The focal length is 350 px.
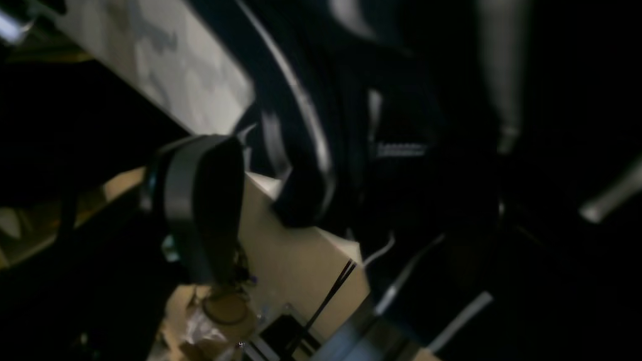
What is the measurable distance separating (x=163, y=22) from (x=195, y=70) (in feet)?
0.137

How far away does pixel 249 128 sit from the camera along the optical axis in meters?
0.239

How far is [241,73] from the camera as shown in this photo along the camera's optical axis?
226 millimetres

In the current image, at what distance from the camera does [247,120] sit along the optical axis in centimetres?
23.8

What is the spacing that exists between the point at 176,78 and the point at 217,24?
7.8cm

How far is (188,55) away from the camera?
25.5cm

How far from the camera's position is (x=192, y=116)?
28.7 centimetres

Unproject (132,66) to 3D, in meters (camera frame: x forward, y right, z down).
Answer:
(0.318, -0.167, -0.101)

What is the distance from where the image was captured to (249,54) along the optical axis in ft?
0.696

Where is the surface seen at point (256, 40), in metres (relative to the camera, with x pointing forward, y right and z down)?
(0.204, -0.037, -0.081)

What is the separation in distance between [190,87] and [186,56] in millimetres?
23

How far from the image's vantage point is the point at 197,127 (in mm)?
289

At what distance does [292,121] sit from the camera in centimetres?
20.9

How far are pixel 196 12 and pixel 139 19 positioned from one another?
7.9 cm

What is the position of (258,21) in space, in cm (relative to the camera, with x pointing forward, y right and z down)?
(19.7, -3.5, -8.9)

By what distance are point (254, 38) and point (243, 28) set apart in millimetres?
10

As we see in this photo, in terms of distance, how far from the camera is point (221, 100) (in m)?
0.252
